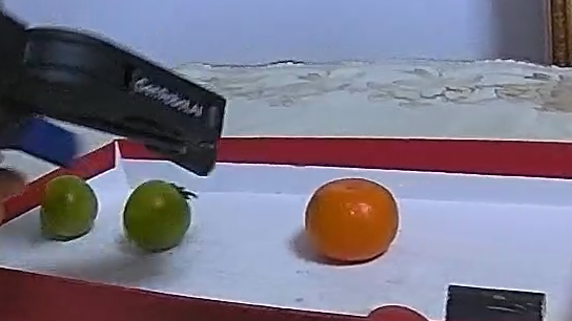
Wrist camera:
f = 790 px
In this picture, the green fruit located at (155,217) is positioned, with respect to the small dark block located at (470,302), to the left.
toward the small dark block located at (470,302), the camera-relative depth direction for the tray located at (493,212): closer
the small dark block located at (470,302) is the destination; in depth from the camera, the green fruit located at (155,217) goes closer
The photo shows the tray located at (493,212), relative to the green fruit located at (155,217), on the right.
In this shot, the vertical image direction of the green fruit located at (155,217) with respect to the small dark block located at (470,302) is up.
